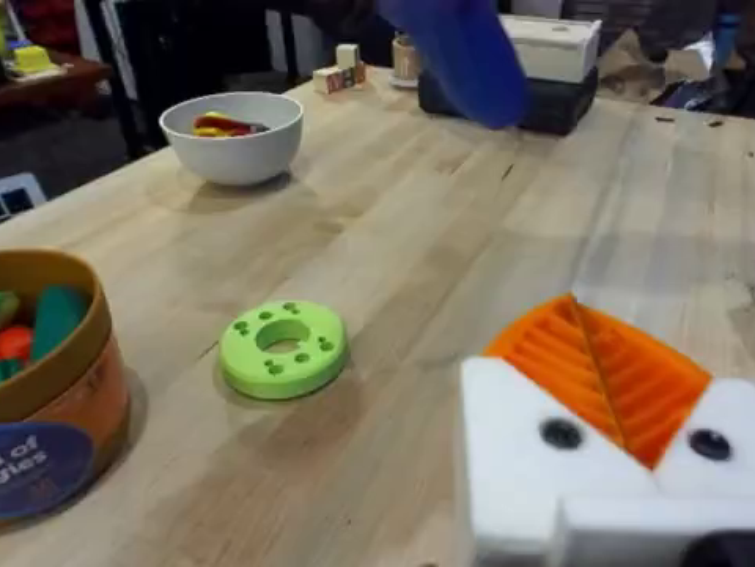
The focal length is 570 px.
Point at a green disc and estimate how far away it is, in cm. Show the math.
Pixel: (283, 347)
Edges: (220, 350), (346, 350)
Size in pixels = 346 − 220 = 126 px
Real size ≈ 8.6 cm
Distance = focal length × real size / size in pixels = 570 × 8.6 / 126 = 38.9 cm
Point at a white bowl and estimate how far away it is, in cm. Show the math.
Pixel: (244, 159)
Edges: (167, 138), (299, 138)
Size in pixels = 299 − 167 = 132 px
Real size ≈ 13.1 cm
Distance = focal length × real size / size in pixels = 570 × 13.1 / 132 = 56.6 cm
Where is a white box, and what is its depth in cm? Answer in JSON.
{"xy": [556, 44], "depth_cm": 76.0}
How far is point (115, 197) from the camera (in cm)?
62.0
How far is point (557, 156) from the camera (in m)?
0.730
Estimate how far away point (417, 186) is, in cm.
65.1
